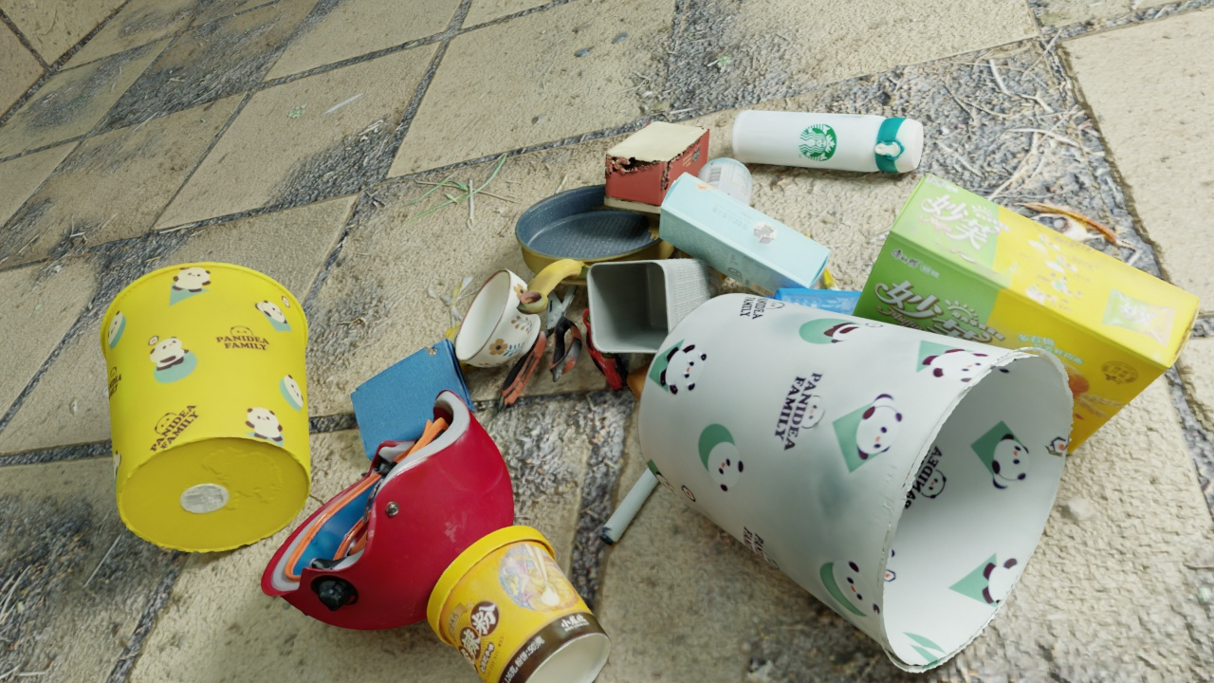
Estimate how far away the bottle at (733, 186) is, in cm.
99.6
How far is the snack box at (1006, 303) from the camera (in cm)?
68.1
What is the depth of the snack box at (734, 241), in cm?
89.8
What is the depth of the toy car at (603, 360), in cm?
94.3
